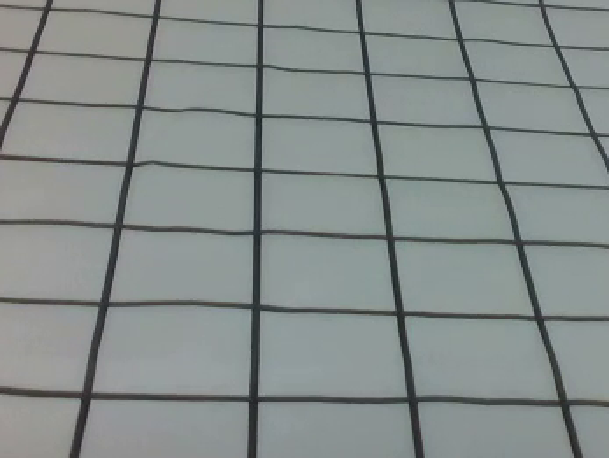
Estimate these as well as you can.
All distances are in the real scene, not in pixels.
Question: Measure the straight-line distance from the point at (160, 55) to the point at (548, 393).
Answer: 26.4 centimetres

Question: I want to know how far the point at (446, 39) is from the point at (506, 114).
Answer: 7.5 centimetres

Question: Depth estimate for the point at (506, 114), please.
Answer: 53.1 centimetres

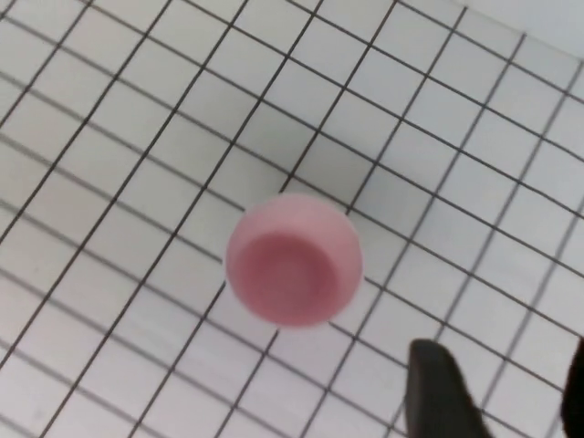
Question: Measure the straight-line distance from the point at (373, 133) to the point at (189, 89).
Answer: 13.7 centimetres

Question: I want to know how far the point at (265, 356) is from the point at (233, 83).
Answer: 19.6 centimetres

Question: Depth estimate for the point at (282, 15), please.
Answer: 41.2 centimetres

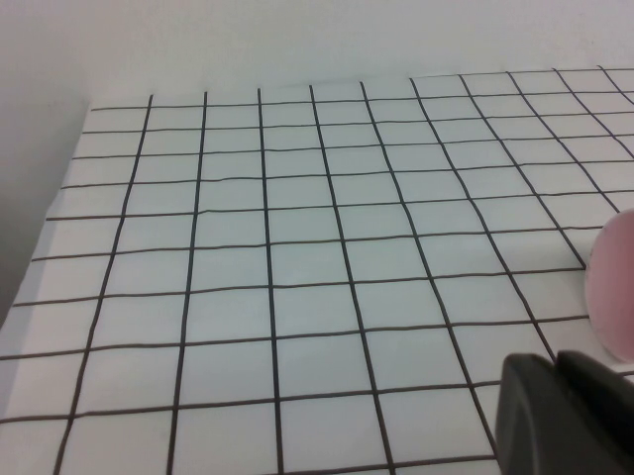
Question: Measure the straight-line distance from the point at (416, 373) to the point at (229, 70).
Answer: 37.1 centimetres

Question: I want to know how far the point at (328, 286) is from the point at (332, 31).
Answer: 29.0 centimetres

Question: Depth estimate for the point at (550, 289), please.
Answer: 41.2 centimetres

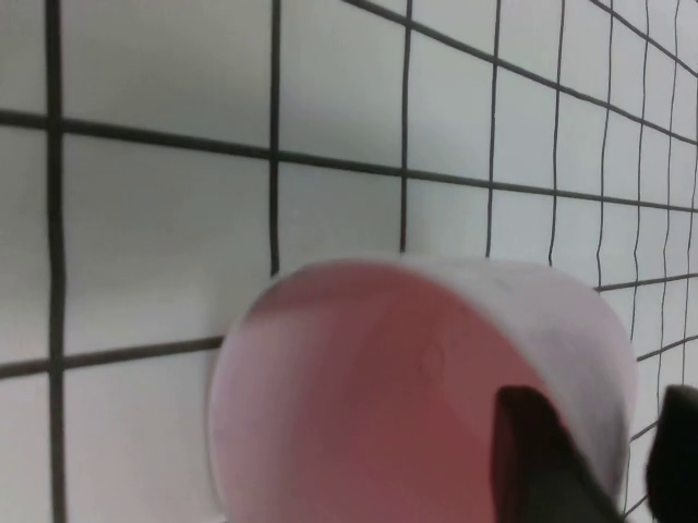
Question: Measure the straight-line distance from the point at (275, 149) to the point at (76, 448).
Answer: 10.0 centimetres

Question: I want to know how far the point at (33, 421) is from the point at (248, 239).
Answer: 7.5 centimetres

Question: Depth estimate for the point at (33, 421), please.
Answer: 15.3 centimetres

